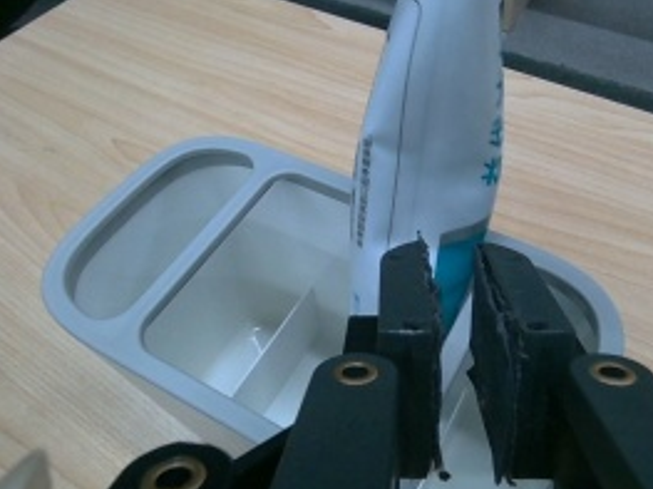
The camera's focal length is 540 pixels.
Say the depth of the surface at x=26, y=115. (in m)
The camera is 0.385 metres from the surface at x=26, y=115.
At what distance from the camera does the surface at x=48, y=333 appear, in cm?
Roughly 28.1 centimetres from the viewpoint.
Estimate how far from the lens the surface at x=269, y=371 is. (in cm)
22.9 centimetres, roughly.
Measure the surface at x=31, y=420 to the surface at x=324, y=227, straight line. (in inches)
Around 6.6 inches, point to point.
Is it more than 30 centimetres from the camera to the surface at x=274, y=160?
no
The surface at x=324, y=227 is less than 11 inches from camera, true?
yes
